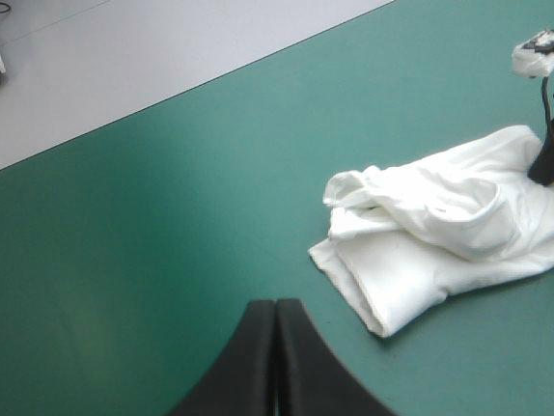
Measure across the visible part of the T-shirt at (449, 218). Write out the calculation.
Real span ≈ 23.8 cm
Edges: (323, 271), (535, 183)
Span in pixels = √((535 - 323)² + (271 - 183)²) = 230 px
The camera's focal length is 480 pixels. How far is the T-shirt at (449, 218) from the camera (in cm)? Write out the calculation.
Distance = focal length × real span / span in pixels = 480 × 23.8 / 230 = 49.7 cm
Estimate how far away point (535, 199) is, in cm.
49.3
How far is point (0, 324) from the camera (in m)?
0.54
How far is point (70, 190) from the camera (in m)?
0.62
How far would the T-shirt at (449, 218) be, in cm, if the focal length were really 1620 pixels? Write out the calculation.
Distance = focal length × real span / span in pixels = 1620 × 23.8 / 230 = 167.6 cm
